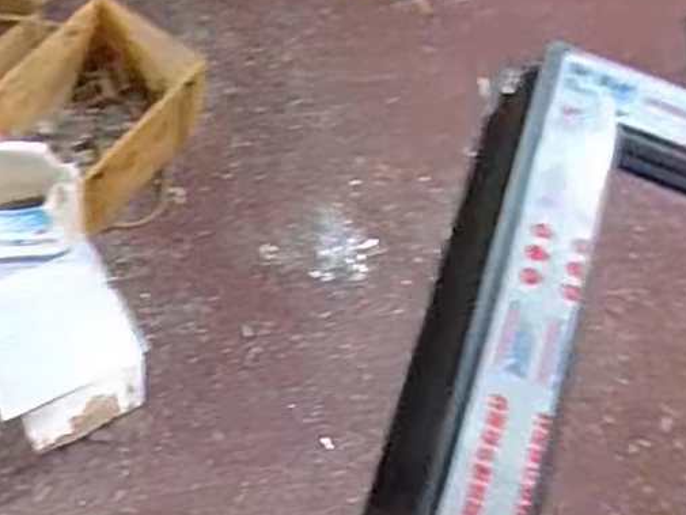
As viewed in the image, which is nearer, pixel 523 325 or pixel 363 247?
pixel 523 325

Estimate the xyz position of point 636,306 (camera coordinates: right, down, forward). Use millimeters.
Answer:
(568, 96, 1837)

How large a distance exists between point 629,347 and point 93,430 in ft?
3.293

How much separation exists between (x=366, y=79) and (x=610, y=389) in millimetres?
829

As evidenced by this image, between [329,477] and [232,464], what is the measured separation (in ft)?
0.535

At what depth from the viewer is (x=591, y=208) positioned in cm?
69.7

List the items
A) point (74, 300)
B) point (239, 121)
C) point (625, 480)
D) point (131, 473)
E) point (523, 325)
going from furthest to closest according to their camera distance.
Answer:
point (239, 121) > point (625, 480) > point (131, 473) > point (74, 300) > point (523, 325)

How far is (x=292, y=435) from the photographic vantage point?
1.561 m

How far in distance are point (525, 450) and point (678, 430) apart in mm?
1251

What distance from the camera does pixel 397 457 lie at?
0.606 m

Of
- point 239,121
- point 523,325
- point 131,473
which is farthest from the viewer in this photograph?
point 239,121

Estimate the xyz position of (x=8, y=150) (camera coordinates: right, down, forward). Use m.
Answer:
(-0.482, -0.155, 1.276)

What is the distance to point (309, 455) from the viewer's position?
5.061 ft

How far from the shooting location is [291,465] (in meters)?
1.529

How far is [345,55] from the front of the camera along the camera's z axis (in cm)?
205.6

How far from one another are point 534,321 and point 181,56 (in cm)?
123.4

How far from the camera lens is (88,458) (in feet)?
4.854

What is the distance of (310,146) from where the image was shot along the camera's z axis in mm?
1900

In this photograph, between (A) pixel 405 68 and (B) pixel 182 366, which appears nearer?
(B) pixel 182 366

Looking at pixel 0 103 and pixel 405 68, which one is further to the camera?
pixel 405 68

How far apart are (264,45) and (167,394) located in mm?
866

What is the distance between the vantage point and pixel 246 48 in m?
2.034

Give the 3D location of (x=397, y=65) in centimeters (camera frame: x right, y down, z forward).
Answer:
(11.8, -42.5, 204.5)
